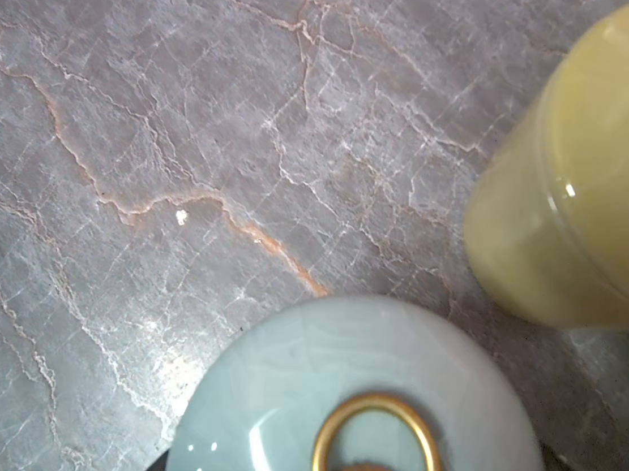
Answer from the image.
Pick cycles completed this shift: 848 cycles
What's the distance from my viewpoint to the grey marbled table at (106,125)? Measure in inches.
The camera is 8.1in from the grey marbled table at (106,125).
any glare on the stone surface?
Yes, a bright patch at lower left
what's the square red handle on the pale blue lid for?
It's a round gold-coloured ring, not square and red
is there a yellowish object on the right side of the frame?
Yes, partly cut off by the edge
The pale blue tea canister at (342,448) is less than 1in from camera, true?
no
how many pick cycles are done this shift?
848 cycles
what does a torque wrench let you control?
How tightly a fastener is turned
